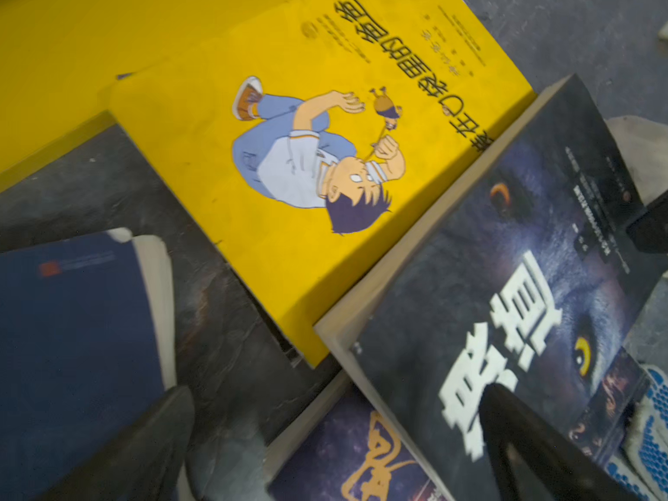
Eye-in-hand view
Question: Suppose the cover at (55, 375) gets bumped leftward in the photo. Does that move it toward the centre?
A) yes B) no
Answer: B

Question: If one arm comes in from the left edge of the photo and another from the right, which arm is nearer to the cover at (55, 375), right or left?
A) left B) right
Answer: A

